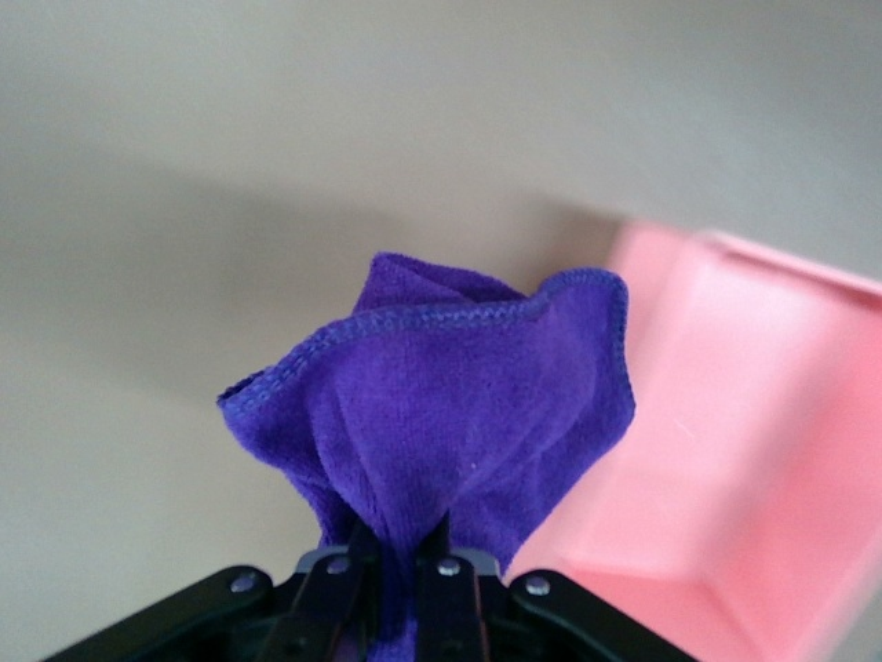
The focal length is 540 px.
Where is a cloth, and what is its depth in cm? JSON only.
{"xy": [466, 396], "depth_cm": 14.9}
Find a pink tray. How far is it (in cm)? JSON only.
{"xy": [726, 527], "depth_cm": 48.8}
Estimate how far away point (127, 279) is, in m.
0.34
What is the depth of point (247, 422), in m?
0.16
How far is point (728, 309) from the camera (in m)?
0.40
